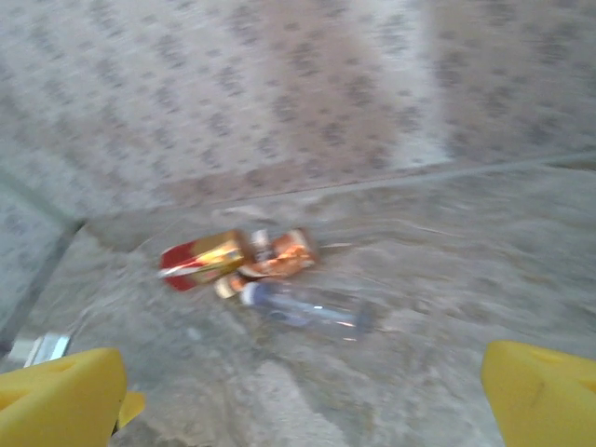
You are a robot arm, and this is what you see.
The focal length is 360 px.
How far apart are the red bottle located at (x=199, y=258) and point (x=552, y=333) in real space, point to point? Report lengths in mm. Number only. 471
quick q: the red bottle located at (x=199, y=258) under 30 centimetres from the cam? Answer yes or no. no
